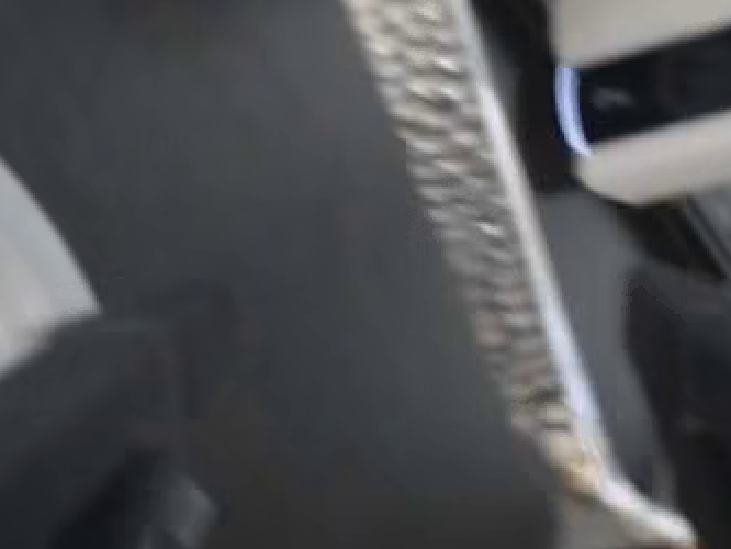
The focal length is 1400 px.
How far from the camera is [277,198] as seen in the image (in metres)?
0.52

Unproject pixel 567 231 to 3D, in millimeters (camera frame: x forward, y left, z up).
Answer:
(655, -95, 20)

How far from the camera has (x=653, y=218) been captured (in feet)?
2.35

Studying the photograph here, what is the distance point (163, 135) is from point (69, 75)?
0.129 feet

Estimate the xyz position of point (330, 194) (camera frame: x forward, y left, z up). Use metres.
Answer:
(0.540, 0.013, 0.031)

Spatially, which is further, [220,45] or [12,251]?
[220,45]

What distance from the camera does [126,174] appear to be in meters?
0.47

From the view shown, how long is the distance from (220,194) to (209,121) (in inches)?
1.08

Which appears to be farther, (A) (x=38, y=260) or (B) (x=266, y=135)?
(B) (x=266, y=135)

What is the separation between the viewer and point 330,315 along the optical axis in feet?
1.71

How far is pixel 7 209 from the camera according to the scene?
414mm

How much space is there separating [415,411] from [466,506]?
43 mm

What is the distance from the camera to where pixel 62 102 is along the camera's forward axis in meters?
0.46

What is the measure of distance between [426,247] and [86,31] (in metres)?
0.17

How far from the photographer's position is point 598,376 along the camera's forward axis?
639mm

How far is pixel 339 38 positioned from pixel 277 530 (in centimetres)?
20.7

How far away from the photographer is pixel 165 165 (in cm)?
48.1

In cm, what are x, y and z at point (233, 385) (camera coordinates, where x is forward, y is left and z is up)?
(47.6, 4.4, -3.7)

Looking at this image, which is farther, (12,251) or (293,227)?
(293,227)

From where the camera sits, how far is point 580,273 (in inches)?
25.64

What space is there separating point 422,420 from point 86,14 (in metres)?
0.20
